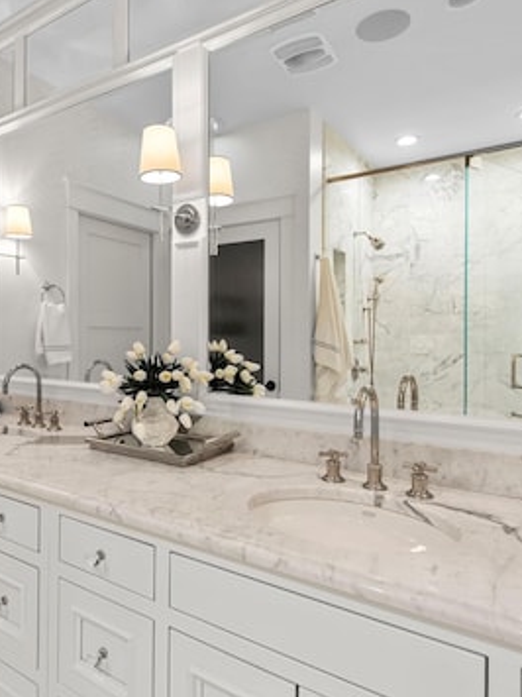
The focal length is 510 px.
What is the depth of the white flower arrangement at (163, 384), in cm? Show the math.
Opposite edges: (101, 380), (208, 380)
True span ≈ 35.5 cm
Span in pixels = 208 − 101 = 107 px
Depth = focal length × true span ÷ span in pixels = 510 × 35.5 ÷ 107 = 169.2 cm
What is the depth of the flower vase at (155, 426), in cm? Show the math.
Opposite edges: (138, 441), (170, 411)
True span ≈ 14.3 cm
Span in pixels = √((170 − 138)² + (441 − 411)²) = 44 px
Depth = focal length × true span ÷ span in pixels = 510 × 14.3 ÷ 44 = 165.8 cm
